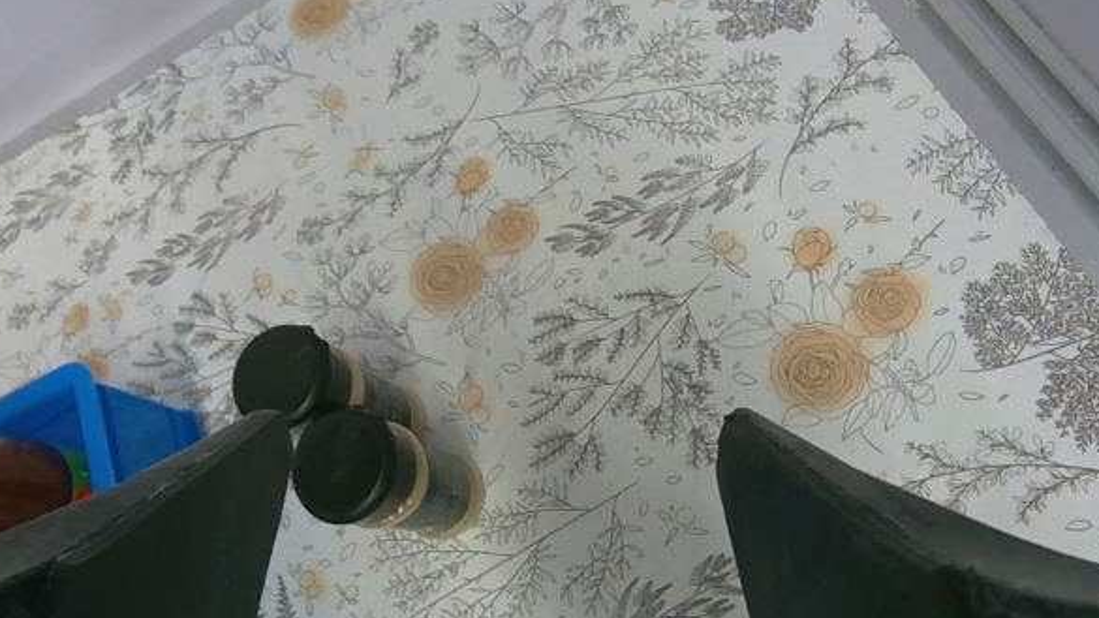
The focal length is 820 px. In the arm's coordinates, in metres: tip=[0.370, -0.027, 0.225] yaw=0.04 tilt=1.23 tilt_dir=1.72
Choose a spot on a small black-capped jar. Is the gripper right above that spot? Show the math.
Small black-capped jar: at (371, 479)
Where the gripper would land: (659, 532)
Gap right in the picture ≈ -0.084 m
Gap up in the picture ≈ 0.011 m
Picture right, in the arm's axes = (cos(yaw), sin(yaw)) = (cos(0.04), sin(0.04)) = (0.999, 0.040)
Picture up, in the arm's axes = (-sin(yaw), cos(yaw)) = (-0.040, 0.999)
Move = gap right × picture right + gap up × picture up = -0.084 × (0.999, 0.040) + 0.011 × (-0.040, 0.999) = (-0.084, 0.008) m
Goal = tip + move = (0.370, -0.027) + (-0.084, 0.008) = (0.286, -0.019) m
Length of the move = √((-0.084)² + 0.008²) = 0.084 m
Lined up (within 0.02 m)? 0.084 ≥ 0.02, so no
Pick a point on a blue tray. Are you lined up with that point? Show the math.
Blue tray: at (66, 412)
Where the gripper would land: (659, 532)
Gap right in the picture ≈ -0.253 m
Gap up in the picture ≈ 0.054 m
Picture right, in the arm's axes = (cos(yaw), sin(yaw)) = (cos(0.04), sin(0.04)) = (0.999, 0.040)
Picture up, in the arm's axes = (-sin(yaw), cos(yaw)) = (-0.040, 0.999)
Move = gap right × picture right + gap up × picture up = -0.253 × (0.999, 0.040) + 0.054 × (-0.040, 0.999) = (-0.255, 0.044) m
Goal = tip + move = (0.370, -0.027) + (-0.255, 0.044) = (0.115, 0.017) m
Length of the move = √((-0.255)² + 0.044²) = 0.259 m
Lined up (within 0.02 m)? 0.259 ≥ 0.02, so no
